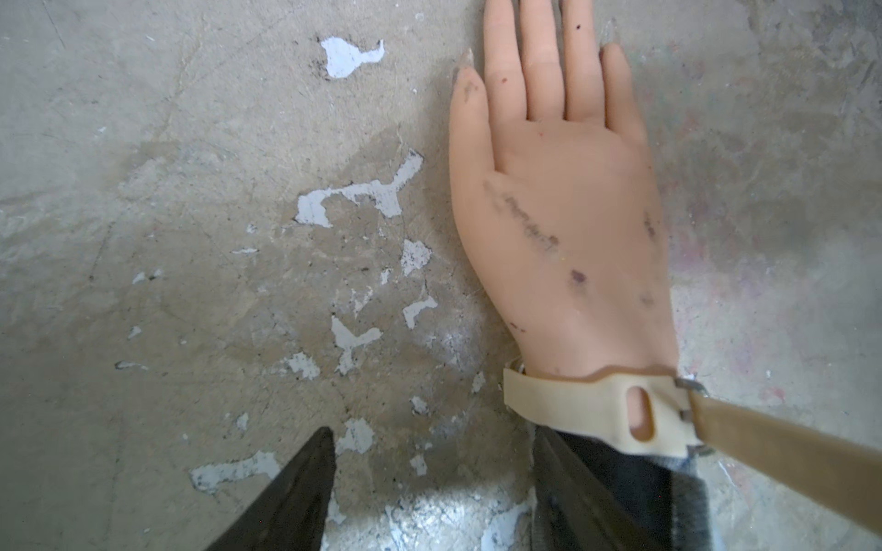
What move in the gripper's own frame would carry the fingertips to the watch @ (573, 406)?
About 4.2 cm right, 1.0 cm up and 0.5 cm forward.
